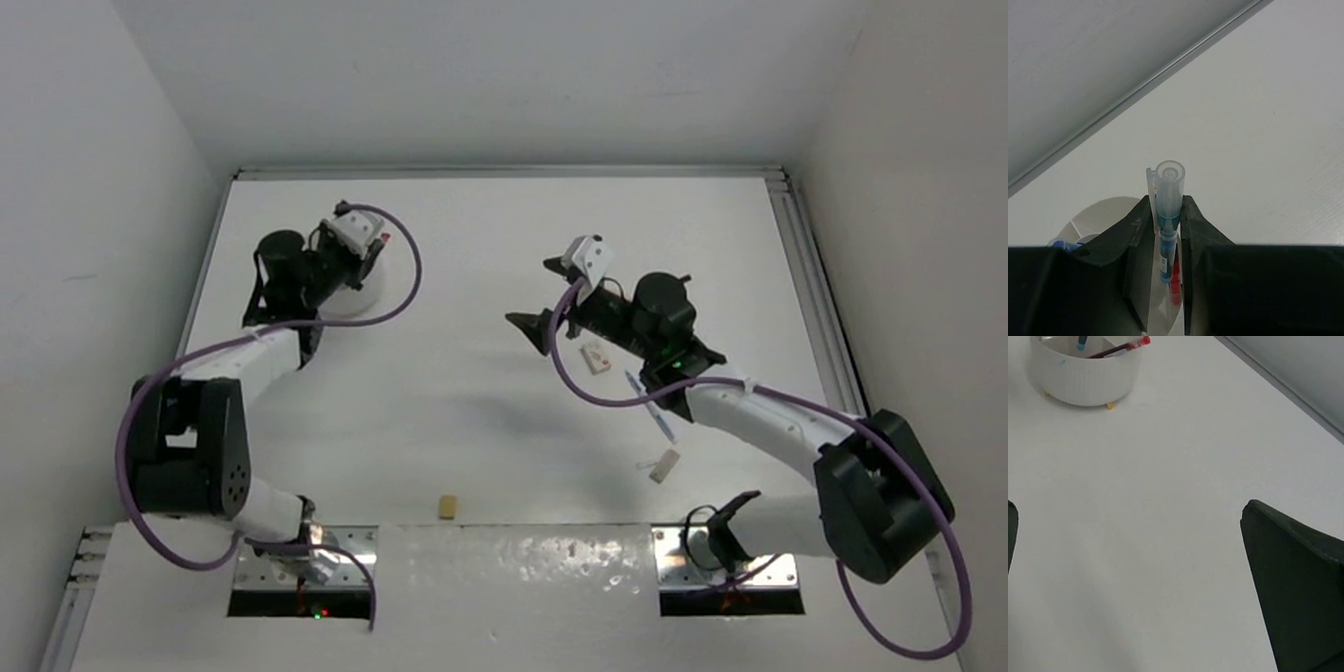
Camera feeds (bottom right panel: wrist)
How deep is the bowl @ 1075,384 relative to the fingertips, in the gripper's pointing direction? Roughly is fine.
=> 11 inches.
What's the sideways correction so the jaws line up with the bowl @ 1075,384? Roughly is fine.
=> Just about 3 inches to the left.
